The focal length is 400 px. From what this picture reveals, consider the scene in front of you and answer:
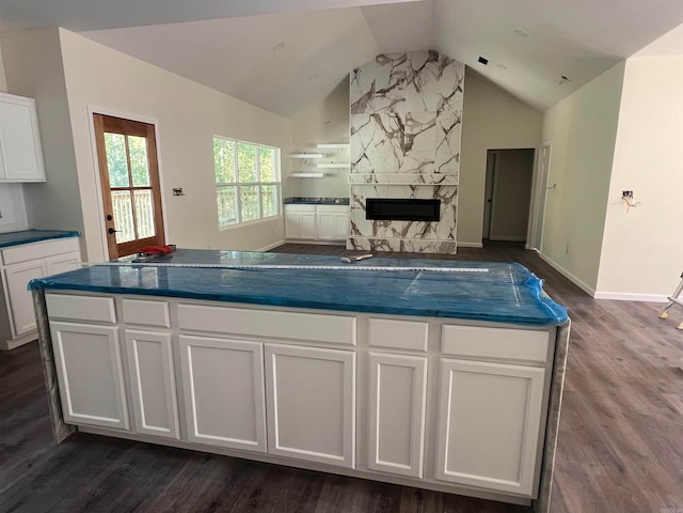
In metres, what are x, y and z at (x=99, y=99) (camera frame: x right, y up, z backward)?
(-2.25, 1.45, -3.73)

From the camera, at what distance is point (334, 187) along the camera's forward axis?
8.29m

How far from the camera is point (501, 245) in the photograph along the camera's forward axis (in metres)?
8.01

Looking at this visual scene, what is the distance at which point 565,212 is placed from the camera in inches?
221

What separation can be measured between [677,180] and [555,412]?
3.97 m

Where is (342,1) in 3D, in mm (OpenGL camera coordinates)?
(4, 1748, -2756)

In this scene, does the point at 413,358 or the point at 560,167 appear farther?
the point at 560,167

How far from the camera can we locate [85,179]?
3.61 m

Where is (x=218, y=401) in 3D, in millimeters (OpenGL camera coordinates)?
(-574, -673, -1869)

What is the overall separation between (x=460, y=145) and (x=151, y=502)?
268 inches

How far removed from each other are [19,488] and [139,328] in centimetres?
86

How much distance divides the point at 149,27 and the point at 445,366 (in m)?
4.01

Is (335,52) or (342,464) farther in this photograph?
(335,52)

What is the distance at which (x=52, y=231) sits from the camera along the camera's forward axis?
366cm

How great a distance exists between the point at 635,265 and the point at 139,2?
5179 mm

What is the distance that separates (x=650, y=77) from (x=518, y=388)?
13.4ft

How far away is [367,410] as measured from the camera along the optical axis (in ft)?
5.56

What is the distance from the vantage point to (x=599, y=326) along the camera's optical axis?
3676 millimetres

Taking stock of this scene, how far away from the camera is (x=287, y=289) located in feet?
5.82

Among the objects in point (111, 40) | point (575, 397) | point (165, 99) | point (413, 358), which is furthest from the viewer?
point (165, 99)

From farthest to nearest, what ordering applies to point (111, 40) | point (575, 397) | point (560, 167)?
point (560, 167) → point (111, 40) → point (575, 397)

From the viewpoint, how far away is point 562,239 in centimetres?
566

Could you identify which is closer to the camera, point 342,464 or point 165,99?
point 342,464
